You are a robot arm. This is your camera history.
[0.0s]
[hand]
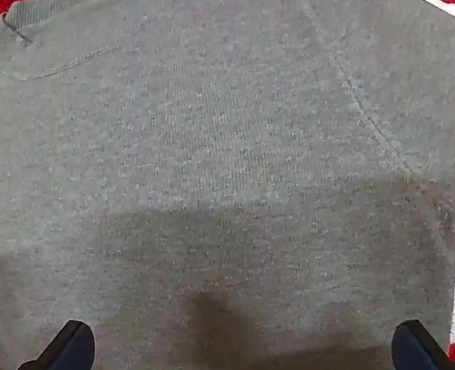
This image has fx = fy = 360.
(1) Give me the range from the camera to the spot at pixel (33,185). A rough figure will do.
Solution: about 20 centimetres
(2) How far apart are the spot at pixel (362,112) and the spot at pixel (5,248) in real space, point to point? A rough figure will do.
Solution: about 23 centimetres
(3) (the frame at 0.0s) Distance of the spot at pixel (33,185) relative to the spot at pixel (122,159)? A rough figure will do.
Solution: about 7 centimetres
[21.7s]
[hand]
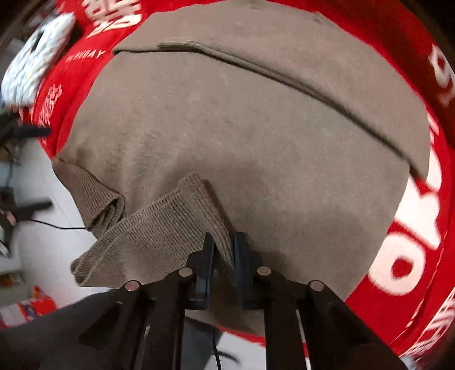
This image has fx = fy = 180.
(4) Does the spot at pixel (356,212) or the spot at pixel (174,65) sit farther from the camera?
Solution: the spot at pixel (174,65)
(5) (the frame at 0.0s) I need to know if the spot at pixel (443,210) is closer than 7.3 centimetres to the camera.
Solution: no
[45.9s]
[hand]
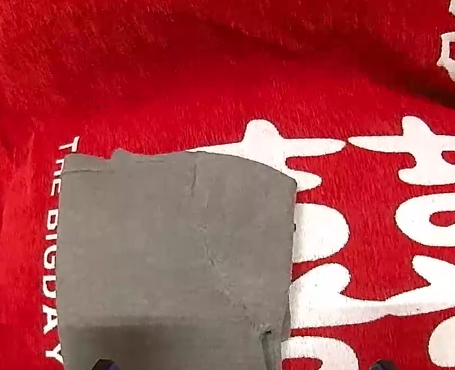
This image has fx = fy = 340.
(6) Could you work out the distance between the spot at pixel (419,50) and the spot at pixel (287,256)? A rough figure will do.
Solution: about 29 centimetres
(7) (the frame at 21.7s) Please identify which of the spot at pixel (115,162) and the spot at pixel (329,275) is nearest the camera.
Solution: the spot at pixel (329,275)
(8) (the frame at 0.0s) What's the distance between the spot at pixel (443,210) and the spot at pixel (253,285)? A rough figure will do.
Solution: about 11 centimetres
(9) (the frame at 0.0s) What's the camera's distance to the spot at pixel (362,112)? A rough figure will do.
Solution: about 18 centimetres
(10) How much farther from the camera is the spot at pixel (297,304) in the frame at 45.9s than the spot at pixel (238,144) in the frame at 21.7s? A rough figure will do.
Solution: 18 centimetres
